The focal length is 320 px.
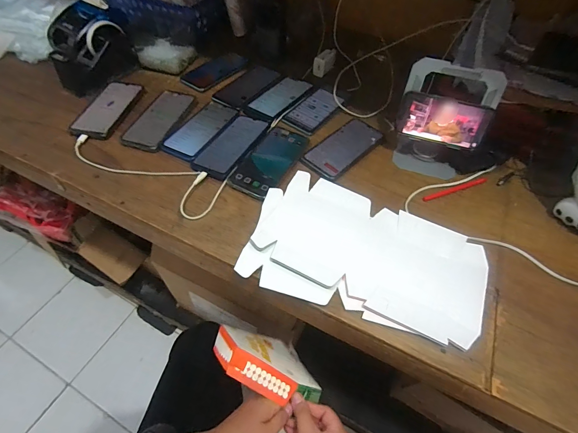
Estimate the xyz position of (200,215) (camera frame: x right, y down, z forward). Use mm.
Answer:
(-142, -2, 508)

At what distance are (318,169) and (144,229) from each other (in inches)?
12.20

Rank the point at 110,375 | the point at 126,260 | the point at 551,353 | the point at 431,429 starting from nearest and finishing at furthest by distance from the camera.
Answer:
the point at 551,353 < the point at 431,429 < the point at 126,260 < the point at 110,375

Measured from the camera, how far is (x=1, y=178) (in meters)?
1.20

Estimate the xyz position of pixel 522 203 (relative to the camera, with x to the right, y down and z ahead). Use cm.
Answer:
(40.0, -2.3, 54.5)

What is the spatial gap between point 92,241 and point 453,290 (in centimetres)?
99.5

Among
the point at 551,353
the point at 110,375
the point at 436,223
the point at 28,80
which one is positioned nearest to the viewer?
the point at 551,353

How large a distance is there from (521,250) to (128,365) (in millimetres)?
1186

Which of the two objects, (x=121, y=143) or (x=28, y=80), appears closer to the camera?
(x=121, y=143)

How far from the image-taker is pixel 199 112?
64.6cm

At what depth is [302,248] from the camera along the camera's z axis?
47.2 cm

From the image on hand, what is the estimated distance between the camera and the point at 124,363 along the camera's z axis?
3.597ft

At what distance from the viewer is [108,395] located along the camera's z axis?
1045 millimetres

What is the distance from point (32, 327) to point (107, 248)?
0.54 meters

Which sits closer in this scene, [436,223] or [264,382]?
[264,382]

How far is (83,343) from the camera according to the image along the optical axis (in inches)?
44.44

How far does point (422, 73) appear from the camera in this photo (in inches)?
21.08

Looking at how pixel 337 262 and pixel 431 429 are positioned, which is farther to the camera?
pixel 431 429

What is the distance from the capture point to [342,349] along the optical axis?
93.7 centimetres

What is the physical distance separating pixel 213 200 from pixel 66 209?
67.4 centimetres

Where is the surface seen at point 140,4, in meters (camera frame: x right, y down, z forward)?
(-0.377, -0.538, 0.809)

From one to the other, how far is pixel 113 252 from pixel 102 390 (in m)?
0.48

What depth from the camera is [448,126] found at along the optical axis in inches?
21.62
